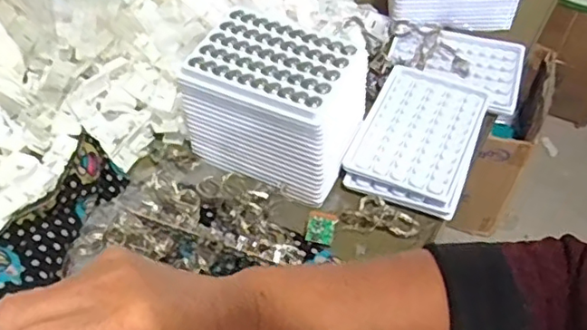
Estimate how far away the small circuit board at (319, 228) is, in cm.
47.4
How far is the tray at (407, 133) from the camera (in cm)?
52.2
